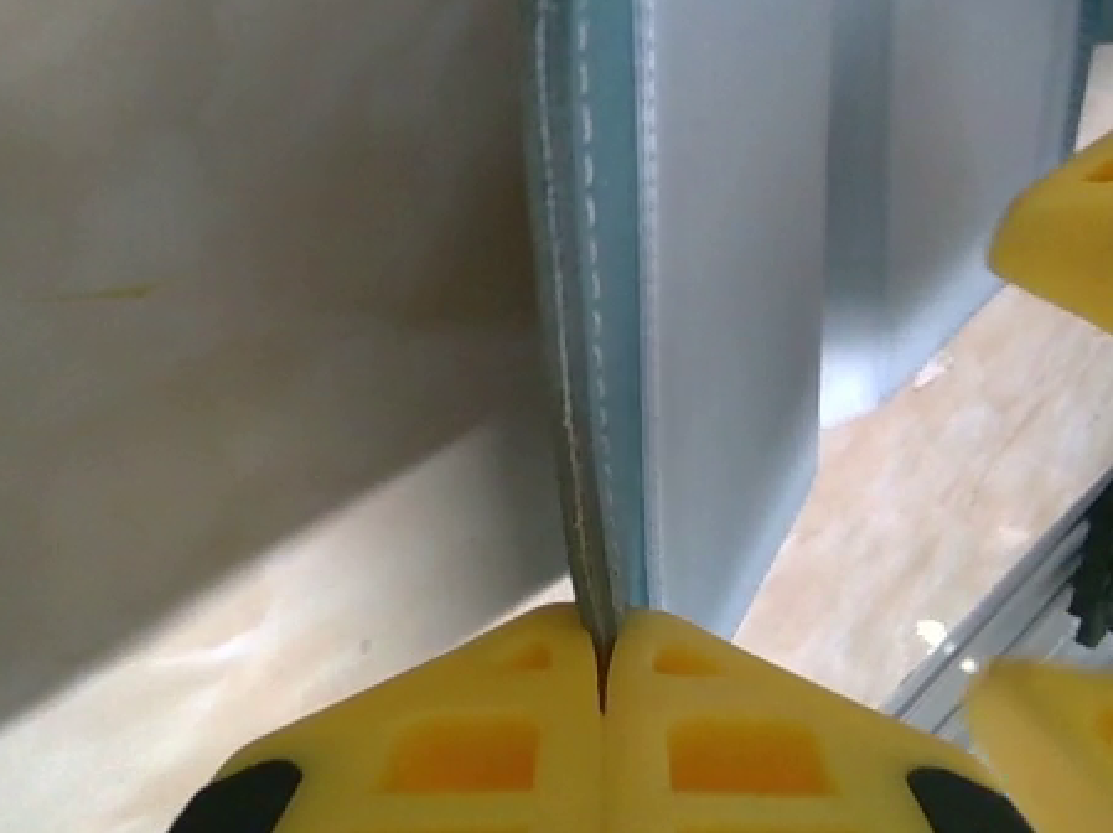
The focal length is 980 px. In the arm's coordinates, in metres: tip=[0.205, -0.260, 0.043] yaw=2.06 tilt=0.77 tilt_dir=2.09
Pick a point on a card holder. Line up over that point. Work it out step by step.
Card holder: pixel (819, 11)
Spot straight below the gripper: (420, 518)
Error right in the picture ≈ 0.047 m
Error up in the picture ≈ 0.054 m
Picture right, in the arm's axes = (cos(yaw), sin(yaw)) = (cos(2.06), sin(2.06)) = (-0.470, 0.883)
Picture up, in the arm's axes = (-sin(yaw), cos(yaw)) = (-0.883, -0.470)
Move = error right × picture right + error up × picture up = 0.047 × (-0.470, 0.883) + 0.054 × (-0.883, -0.470) = (-0.070, 0.016) m
Target = tip + move = (0.205, -0.260) + (-0.070, 0.016) = (0.135, -0.244) m
Length of the move = √((-0.070)² + 0.016²) = 0.072 m
Already lined up (within 0.02 m)? 0.072 ≥ 0.02, so no
